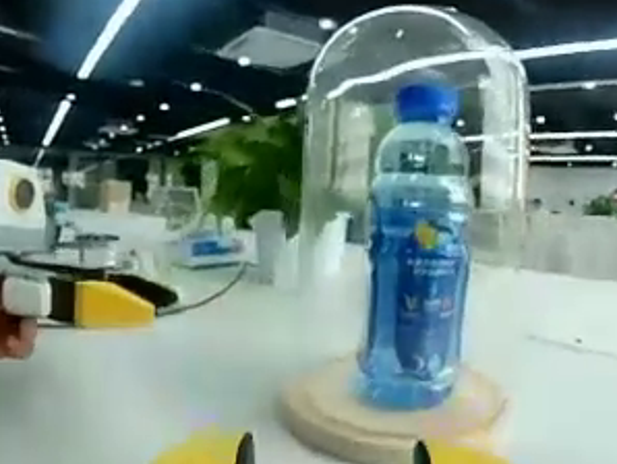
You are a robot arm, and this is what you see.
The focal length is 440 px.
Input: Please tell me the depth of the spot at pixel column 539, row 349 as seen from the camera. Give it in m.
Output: 0.425
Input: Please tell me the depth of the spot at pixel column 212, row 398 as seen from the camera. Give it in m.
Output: 0.305
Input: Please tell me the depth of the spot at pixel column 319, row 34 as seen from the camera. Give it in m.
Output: 3.840
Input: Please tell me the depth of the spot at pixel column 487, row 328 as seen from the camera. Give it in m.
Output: 0.517
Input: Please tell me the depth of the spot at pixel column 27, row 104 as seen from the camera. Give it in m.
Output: 4.907
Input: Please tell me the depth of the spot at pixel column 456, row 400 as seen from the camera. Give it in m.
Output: 0.270
